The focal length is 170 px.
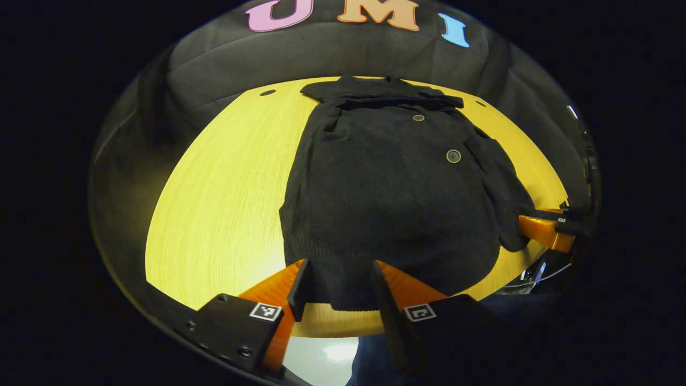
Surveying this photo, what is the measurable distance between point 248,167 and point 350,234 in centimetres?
16.2

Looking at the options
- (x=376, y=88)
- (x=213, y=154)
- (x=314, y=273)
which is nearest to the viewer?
(x=314, y=273)

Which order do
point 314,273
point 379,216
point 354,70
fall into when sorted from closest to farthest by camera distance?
point 314,273 → point 379,216 → point 354,70

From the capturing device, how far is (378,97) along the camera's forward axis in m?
0.258

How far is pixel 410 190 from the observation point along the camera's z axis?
0.527ft

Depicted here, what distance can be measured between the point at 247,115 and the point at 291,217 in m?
0.321

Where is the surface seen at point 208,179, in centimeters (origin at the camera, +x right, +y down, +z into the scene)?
(-19.0, -2.5, 18.6)

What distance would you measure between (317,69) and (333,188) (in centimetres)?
62.9

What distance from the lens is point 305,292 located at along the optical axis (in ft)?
0.341

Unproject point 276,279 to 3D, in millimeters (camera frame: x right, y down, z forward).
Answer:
(-44, 64, 95)

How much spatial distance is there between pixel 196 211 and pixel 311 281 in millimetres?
171

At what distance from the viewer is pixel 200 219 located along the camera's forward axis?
14.8 cm

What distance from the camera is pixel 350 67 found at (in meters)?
0.477

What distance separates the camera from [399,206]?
0.493ft

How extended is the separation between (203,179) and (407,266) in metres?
0.278

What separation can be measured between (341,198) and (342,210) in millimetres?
14

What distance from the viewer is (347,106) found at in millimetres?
260

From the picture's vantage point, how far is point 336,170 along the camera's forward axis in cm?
17.7

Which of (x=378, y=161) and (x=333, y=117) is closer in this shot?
(x=378, y=161)

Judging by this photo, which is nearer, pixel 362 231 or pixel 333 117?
pixel 362 231

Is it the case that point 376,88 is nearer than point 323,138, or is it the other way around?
point 323,138

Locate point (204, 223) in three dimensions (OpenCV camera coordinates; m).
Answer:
(-0.159, 0.038, 0.145)

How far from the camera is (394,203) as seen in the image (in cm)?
15.2
